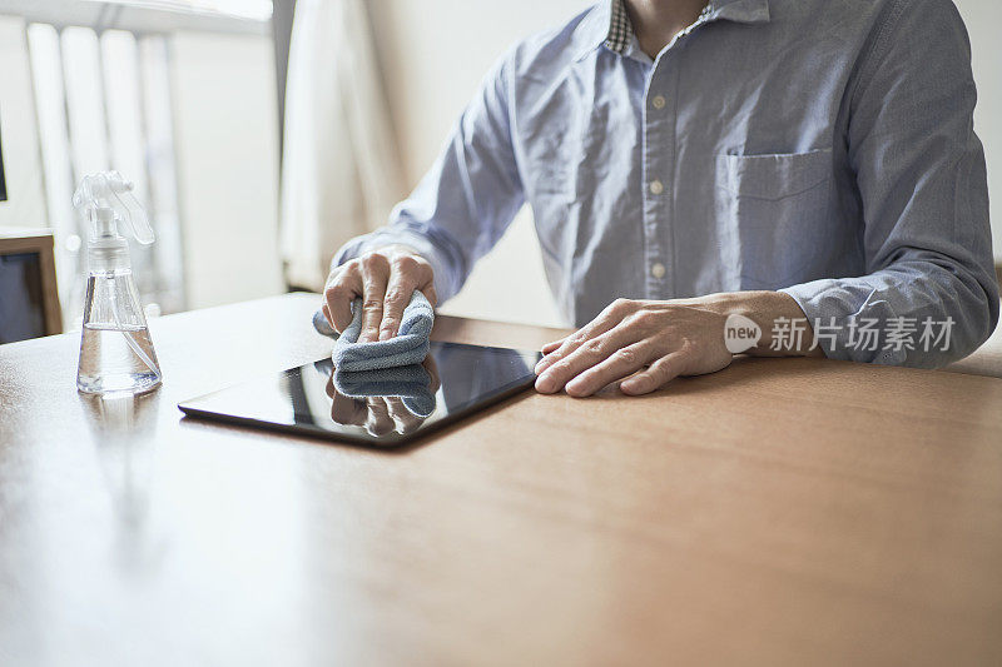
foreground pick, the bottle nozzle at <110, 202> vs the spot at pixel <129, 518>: The spot at pixel <129, 518>.
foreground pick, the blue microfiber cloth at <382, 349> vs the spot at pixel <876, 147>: The blue microfiber cloth at <382, 349>.
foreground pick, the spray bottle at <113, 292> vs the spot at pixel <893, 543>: The spot at pixel <893, 543>.
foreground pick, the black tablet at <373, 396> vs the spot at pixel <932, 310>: The black tablet at <373, 396>.
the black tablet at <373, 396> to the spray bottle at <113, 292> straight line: 21 centimetres.
